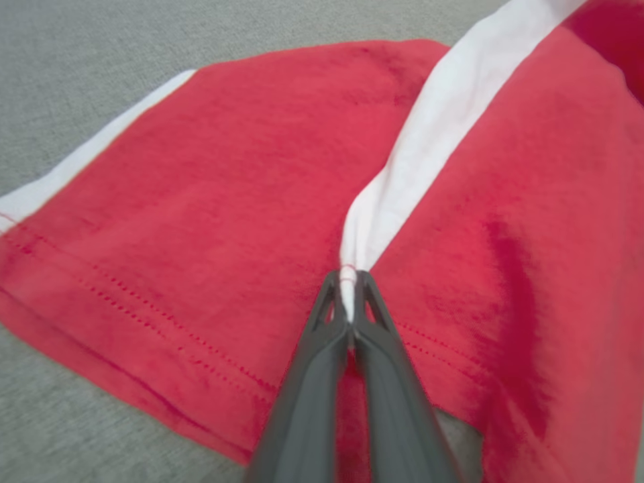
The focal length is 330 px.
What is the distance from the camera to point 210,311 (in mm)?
111

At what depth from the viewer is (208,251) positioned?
0.117 meters

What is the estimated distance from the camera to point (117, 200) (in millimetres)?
124

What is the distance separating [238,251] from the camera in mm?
114

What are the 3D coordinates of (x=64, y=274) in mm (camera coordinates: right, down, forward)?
(-82, 11, 112)

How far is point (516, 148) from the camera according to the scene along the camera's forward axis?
12.2cm

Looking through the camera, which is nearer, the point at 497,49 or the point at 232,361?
the point at 232,361

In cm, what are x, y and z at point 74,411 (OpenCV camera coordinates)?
(-7.2, 5.0, 10.0)

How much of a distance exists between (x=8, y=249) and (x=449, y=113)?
163 mm

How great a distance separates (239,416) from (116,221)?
7.8cm

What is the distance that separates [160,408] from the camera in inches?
3.96

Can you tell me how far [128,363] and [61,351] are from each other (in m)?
0.022

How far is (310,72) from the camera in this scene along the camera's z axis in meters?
0.138

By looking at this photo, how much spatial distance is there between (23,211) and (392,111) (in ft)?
0.460

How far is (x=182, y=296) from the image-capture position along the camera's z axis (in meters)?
0.111

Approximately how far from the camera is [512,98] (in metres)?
0.133

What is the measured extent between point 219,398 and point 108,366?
0.035m

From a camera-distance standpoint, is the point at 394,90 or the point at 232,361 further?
the point at 394,90

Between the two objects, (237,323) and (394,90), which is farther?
(394,90)

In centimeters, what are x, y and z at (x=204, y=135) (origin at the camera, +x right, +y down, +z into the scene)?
(-4.4, -4.0, 13.3)

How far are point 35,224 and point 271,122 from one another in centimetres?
8.8

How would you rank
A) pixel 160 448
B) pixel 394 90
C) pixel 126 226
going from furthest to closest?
pixel 394 90 → pixel 126 226 → pixel 160 448

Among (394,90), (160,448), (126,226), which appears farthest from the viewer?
(394,90)
